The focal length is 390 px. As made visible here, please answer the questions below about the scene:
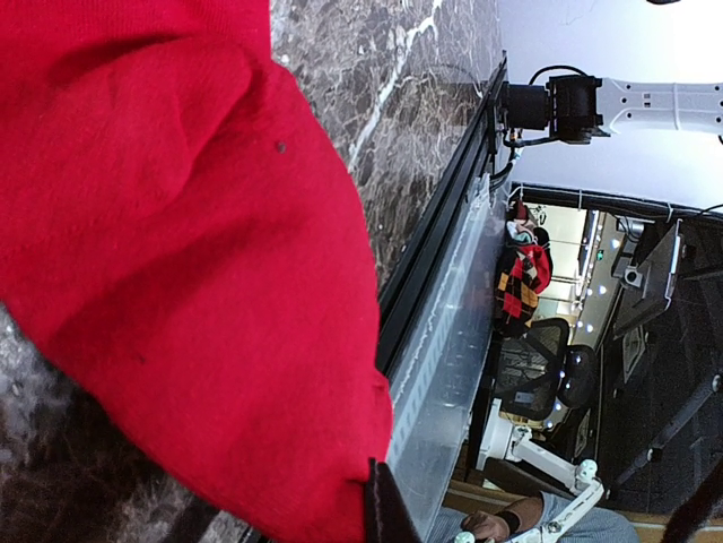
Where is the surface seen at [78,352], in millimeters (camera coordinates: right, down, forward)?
(-37, 11, 43)

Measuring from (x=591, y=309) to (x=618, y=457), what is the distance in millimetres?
2340

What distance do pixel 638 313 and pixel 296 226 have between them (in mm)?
930

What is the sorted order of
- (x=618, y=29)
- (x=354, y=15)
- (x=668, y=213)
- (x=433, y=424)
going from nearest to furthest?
(x=354, y=15) → (x=433, y=424) → (x=618, y=29) → (x=668, y=213)

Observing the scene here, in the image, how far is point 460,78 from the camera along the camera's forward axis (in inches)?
10.50

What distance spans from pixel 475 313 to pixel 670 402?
4.462 metres

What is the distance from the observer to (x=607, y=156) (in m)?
0.625

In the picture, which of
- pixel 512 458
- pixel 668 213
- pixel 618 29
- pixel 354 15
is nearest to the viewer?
pixel 354 15

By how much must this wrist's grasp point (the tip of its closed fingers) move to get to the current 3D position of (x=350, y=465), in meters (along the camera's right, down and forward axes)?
(-0.002, -0.012, -0.016)

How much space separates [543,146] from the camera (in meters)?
0.674

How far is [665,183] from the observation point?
590mm

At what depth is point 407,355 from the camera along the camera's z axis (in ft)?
0.697

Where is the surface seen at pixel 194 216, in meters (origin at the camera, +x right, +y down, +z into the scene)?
(-0.025, -0.009, 0.058)

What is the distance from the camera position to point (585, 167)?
65.9 centimetres

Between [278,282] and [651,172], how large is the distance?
0.830 metres

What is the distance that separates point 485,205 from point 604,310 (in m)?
6.049

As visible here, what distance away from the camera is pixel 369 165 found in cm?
14.5

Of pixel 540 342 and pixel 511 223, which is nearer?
pixel 511 223

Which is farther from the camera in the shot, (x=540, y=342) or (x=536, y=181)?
(x=540, y=342)

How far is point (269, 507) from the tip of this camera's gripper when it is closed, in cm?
3.7

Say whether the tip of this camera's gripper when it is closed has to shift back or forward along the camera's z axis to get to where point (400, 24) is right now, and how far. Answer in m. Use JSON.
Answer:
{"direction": "forward", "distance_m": 0.063}

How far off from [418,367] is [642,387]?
5338 mm

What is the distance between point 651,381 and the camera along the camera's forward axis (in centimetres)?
368.0

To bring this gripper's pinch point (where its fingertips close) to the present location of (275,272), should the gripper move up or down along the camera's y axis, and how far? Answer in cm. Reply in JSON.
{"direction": "up", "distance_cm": 5.2}

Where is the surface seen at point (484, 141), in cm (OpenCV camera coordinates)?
(14.3, -14.2, 38.9)

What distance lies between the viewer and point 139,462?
0.065 meters

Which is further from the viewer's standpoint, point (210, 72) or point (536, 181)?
point (536, 181)
